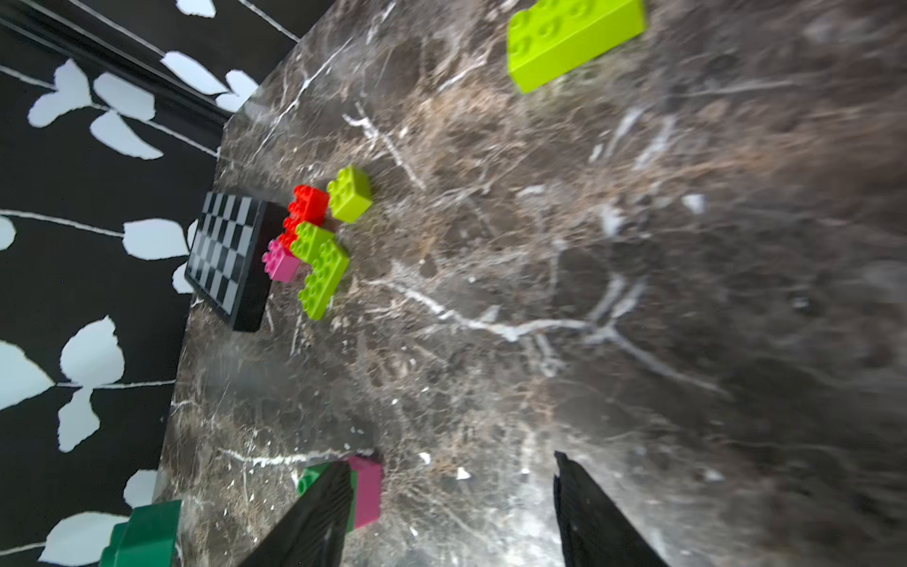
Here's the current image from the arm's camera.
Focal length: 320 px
Prompt: How far must you still advance to be level with the pink block at column 367, row 490 in cm?
Response: 6.7

Prompt: The pink block at column 367, row 490 - right of the hand or not? Write 1 for yes and 0 for no.
Response: 0

Prompt: quick one: wrist camera frame, up or down for the fingers to point at the pink block at column 367, row 490
Response: down

